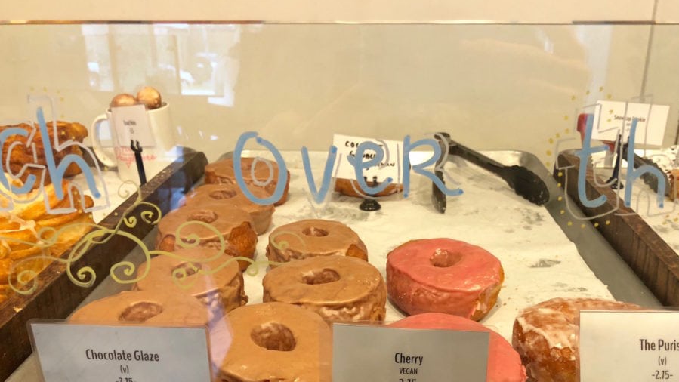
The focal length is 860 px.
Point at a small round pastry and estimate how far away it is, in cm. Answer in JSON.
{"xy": [145, 309], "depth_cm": 63.7}
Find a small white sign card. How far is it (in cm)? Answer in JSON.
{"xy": [122, 363], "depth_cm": 56.1}
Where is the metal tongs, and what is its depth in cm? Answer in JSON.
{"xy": [502, 171], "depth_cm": 79.8}
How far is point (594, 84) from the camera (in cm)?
70.5
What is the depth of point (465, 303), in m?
0.785
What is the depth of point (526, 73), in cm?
72.3
